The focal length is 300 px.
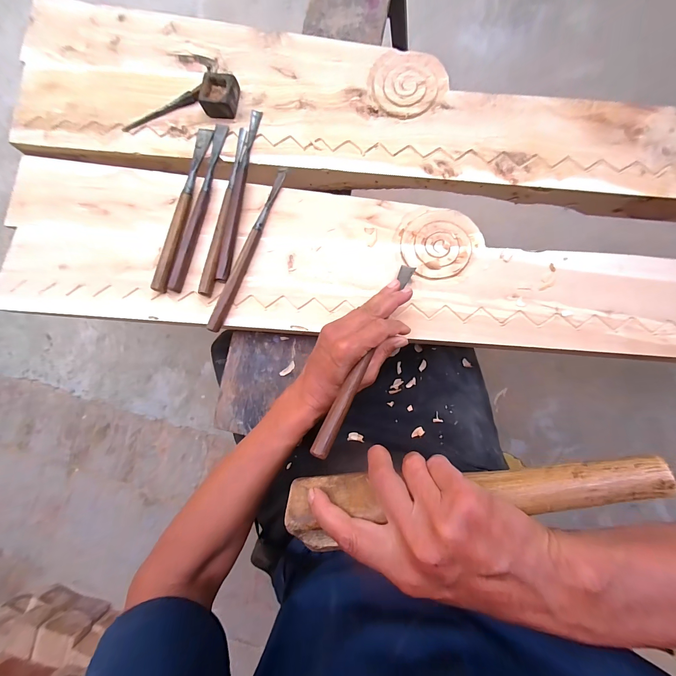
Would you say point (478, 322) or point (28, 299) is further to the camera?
point (28, 299)

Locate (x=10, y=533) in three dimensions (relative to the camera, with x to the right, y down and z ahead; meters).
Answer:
(-1.122, 0.668, 1.036)

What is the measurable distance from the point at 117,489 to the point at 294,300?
1.079 metres

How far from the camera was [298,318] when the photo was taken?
1.367 feet

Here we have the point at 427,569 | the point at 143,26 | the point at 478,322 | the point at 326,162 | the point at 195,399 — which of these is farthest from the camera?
the point at 195,399

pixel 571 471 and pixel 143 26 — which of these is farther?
pixel 143 26

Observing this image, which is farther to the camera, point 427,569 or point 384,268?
point 384,268

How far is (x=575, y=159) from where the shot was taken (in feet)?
1.340

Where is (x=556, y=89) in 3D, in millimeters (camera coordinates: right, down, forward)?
(757, -863, 1049)

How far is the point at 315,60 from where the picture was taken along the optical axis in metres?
0.452

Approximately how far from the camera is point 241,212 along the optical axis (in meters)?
0.443

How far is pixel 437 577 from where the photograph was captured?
7.59 inches

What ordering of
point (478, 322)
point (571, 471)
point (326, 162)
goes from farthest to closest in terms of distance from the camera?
1. point (326, 162)
2. point (478, 322)
3. point (571, 471)

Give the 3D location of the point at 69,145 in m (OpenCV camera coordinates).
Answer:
(-0.423, -0.304, 0.477)

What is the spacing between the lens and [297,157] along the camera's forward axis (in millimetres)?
443

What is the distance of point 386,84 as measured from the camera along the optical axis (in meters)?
0.442

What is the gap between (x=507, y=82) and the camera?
43.52 inches

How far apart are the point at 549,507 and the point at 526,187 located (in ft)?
1.310

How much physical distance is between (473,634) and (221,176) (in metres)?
0.584

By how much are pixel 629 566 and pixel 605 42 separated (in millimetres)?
1629

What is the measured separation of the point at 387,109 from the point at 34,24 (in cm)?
60.9

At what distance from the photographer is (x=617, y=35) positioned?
3.416 feet

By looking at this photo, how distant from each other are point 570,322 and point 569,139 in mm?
253
